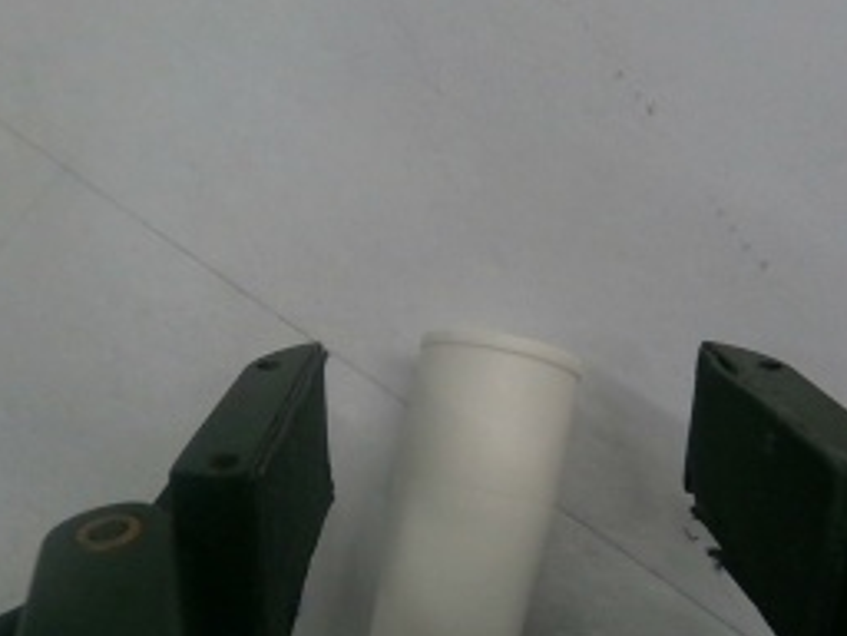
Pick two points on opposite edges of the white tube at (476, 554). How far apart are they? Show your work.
Actual span ≈ 2.1 cm
Opposite edges: (388, 536), (537, 567)
Span in pixels = √((537 − 388)² + (567 − 536)²) = 152 px
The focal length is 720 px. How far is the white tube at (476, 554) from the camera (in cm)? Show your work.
Depth = focal length × actual span / span in pixels = 720 × 2.1 / 152 = 9.9 cm
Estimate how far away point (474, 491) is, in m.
0.10
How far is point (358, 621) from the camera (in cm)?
11.4
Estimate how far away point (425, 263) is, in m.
0.12
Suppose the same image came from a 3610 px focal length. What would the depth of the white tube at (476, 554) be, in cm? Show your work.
Depth = focal length × actual span / span in pixels = 3610 × 2.1 / 152 = 49.9 cm
